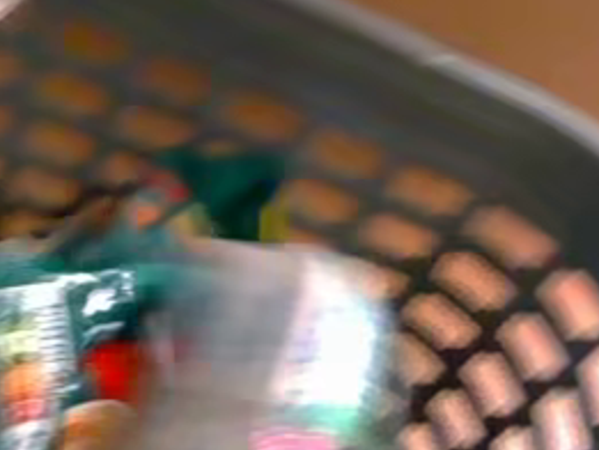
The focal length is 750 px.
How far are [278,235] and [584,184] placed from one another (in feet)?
0.355

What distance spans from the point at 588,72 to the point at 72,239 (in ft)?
2.605

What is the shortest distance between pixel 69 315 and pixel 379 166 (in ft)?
0.437

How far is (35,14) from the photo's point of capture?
0.257 m

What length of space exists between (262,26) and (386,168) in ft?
0.228

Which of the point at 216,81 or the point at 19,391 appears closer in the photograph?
the point at 19,391

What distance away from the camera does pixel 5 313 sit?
0.615 feet

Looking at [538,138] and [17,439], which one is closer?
[17,439]

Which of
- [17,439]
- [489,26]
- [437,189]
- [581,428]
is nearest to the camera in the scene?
[17,439]

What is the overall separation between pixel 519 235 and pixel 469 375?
5.9 centimetres

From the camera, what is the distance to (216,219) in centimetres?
27.6

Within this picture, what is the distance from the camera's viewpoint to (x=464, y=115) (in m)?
0.273

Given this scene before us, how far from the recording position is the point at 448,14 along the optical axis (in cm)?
87.7

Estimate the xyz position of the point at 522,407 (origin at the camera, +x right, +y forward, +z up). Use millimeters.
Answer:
(79, 278, -66)

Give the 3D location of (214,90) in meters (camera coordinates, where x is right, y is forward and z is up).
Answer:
(-0.032, 0.271, 0.049)

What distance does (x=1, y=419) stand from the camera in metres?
0.180

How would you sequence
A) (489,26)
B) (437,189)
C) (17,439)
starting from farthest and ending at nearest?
1. (489,26)
2. (437,189)
3. (17,439)

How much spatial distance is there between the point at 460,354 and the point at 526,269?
0.044 meters

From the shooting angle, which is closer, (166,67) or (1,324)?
(1,324)

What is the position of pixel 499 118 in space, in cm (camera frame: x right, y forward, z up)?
(6.9, 27.3, 3.8)

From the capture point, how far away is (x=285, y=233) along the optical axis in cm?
29.1

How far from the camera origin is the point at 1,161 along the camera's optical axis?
0.284 m

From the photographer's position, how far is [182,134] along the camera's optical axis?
278 mm
